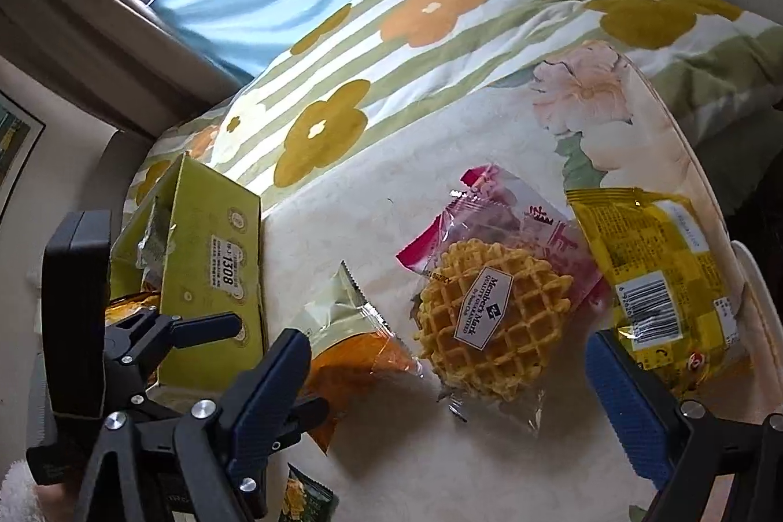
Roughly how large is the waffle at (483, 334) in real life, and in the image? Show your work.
Real size ≈ 8.1 cm
Endpoints: (466, 390), (511, 249)
Apparent size = √((511 - 466)² + (390 - 249)²) = 148 px
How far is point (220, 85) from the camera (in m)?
1.276
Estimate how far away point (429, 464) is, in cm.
20.2
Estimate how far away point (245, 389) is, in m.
0.078
